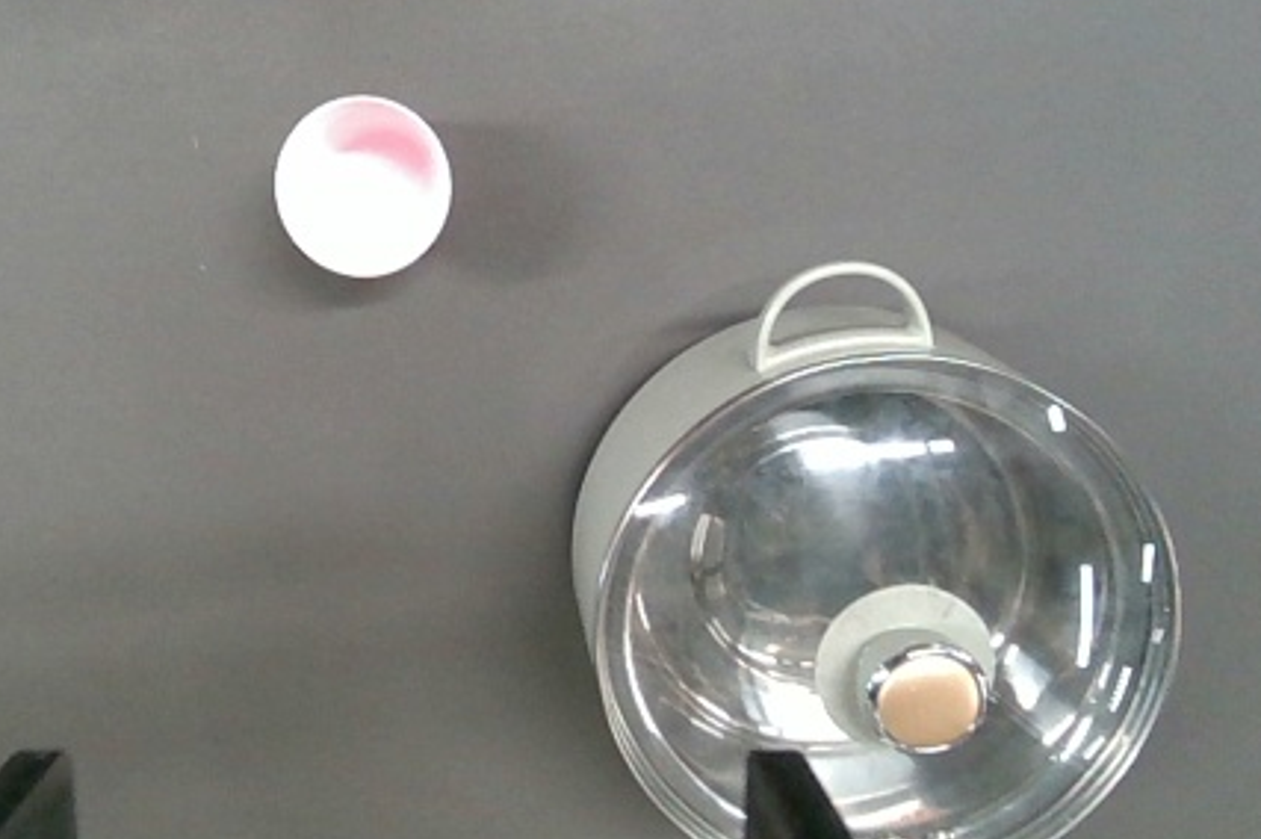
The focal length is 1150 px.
Is the width of the pink cup above 0.047m? True or false? True
In the actual world, the pot located at (866, 624) is how far from the pink cup located at (364, 187)? About 0.290m
